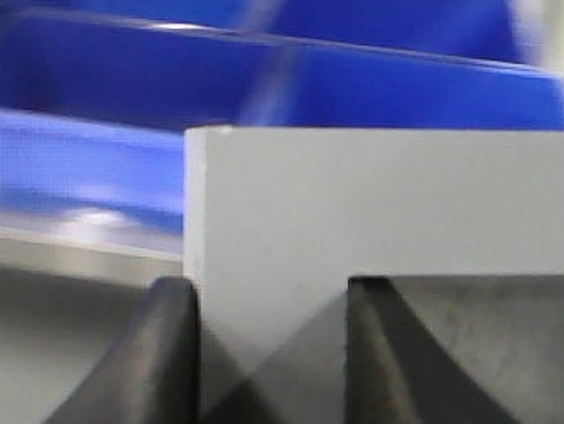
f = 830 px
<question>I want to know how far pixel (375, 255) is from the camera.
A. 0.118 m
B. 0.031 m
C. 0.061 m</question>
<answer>A</answer>
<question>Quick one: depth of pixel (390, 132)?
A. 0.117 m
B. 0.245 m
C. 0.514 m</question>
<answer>A</answer>
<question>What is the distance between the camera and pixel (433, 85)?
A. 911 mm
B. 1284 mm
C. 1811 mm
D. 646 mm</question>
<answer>B</answer>
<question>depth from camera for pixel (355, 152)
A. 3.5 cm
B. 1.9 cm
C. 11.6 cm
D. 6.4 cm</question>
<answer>C</answer>
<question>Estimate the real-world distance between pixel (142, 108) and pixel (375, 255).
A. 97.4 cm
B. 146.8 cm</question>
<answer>A</answer>
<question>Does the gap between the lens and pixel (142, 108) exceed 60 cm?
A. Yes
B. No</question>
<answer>A</answer>
